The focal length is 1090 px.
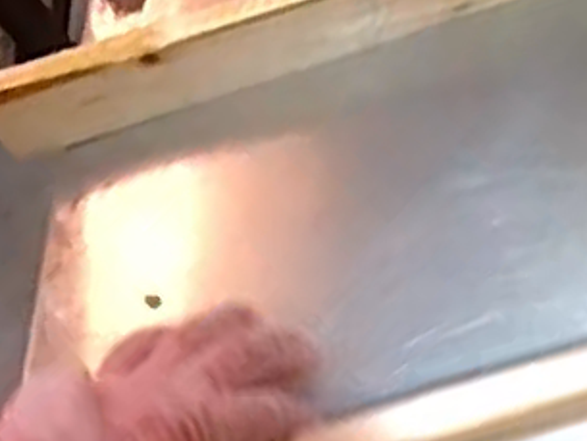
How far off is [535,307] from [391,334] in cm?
7.1

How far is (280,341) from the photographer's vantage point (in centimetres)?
43.4

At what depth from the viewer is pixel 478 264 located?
524mm

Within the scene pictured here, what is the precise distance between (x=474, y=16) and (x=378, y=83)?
61 millimetres

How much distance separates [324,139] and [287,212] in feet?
0.137

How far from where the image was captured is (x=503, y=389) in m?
0.401

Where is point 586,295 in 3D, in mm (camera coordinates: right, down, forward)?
(139, 36, 507)

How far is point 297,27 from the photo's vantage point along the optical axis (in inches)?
20.80

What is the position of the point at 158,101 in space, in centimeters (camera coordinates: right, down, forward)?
(-6.5, -6.0, 55.4)

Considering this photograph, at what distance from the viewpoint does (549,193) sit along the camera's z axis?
1.724 feet

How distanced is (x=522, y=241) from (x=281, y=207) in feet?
0.401

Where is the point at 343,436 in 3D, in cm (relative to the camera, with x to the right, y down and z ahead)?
(1.9, 7.8, 40.1)

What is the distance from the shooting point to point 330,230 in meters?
0.549

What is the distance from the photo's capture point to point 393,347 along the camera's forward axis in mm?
524

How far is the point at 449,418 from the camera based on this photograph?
1.319 ft

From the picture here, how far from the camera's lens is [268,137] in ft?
1.844

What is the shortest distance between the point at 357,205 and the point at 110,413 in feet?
0.681
